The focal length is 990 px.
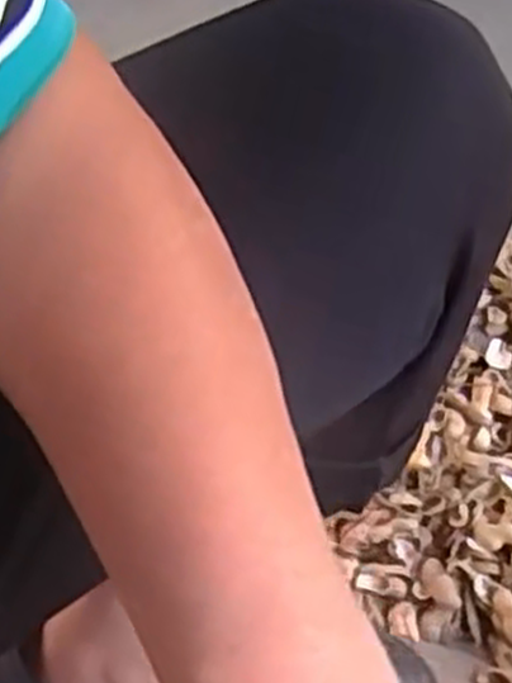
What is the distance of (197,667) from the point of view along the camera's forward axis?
215 millimetres

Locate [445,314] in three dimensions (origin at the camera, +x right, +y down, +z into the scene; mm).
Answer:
(64, -10, 340)

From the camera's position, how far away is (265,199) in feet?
1.12

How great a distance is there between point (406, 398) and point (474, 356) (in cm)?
39.7

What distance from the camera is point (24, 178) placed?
10.20 inches

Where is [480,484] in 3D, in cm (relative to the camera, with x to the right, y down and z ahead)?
(14.7, 9.2, 67.5)

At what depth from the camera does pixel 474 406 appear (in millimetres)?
710

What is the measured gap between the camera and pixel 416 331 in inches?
13.25

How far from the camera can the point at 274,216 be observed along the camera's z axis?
34.1 centimetres

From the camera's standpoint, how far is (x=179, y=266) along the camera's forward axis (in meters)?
0.26

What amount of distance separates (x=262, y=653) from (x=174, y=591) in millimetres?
24

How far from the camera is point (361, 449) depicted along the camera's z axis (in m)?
0.36

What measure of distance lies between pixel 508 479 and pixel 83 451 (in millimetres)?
479

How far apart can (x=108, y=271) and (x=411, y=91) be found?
0.14m

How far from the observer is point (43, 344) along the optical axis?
252 millimetres

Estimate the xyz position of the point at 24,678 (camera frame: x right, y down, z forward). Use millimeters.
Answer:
(-124, 178, 546)
